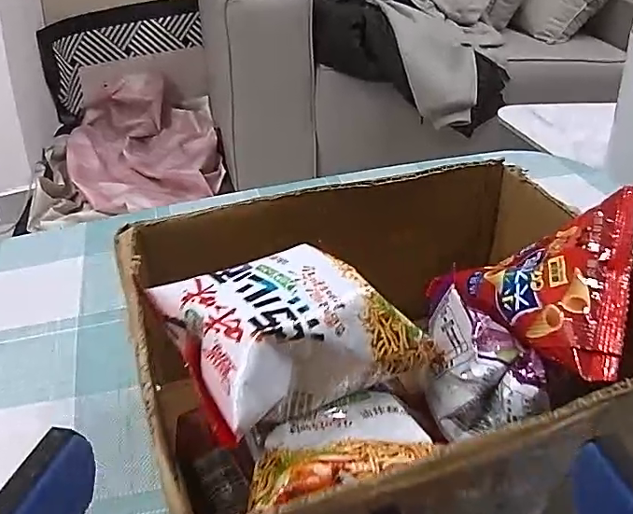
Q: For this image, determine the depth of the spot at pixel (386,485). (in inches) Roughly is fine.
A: Close to 6 inches.
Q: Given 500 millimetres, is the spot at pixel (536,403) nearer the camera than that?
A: yep
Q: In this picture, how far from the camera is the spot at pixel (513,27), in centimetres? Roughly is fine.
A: The camera is 189 centimetres from the spot at pixel (513,27).
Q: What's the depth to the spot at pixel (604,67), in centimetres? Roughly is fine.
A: Depth: 158 centimetres.
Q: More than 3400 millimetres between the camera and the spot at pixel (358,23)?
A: nope
